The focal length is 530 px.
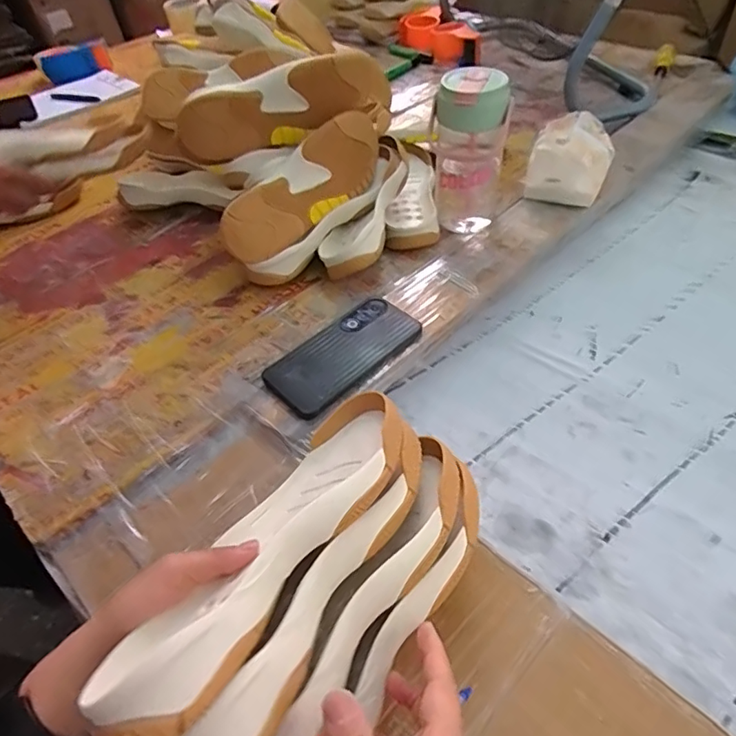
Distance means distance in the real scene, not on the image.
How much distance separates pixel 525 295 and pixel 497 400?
7.37 inches

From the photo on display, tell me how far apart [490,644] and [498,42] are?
122.9cm

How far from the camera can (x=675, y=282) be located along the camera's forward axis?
2.238ft

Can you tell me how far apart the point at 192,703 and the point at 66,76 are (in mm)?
1530

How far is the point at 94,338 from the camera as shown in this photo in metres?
0.62

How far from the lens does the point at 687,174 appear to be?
33.23 inches

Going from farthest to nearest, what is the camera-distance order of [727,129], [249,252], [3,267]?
[727,129] → [3,267] → [249,252]

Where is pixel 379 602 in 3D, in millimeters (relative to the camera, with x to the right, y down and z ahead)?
(7, 143, 321)

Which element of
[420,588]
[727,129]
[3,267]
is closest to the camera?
[420,588]

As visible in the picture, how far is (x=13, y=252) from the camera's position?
77.0cm

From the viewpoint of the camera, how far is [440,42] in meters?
1.18

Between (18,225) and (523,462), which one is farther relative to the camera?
(18,225)

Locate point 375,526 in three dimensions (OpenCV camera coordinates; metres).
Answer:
(0.005, 0.100, 0.332)

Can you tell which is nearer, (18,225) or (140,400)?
(140,400)

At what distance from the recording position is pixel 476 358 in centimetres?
62.3

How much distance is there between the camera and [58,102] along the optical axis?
3.897 ft

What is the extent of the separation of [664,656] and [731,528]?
0.14 meters

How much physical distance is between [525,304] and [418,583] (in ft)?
1.46

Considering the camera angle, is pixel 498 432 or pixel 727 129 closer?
pixel 498 432

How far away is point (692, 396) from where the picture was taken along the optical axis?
0.55 meters

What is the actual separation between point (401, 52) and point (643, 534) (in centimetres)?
115.2

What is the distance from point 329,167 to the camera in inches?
26.02

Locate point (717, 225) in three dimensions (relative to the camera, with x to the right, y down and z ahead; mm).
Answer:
(501, -205, 754)
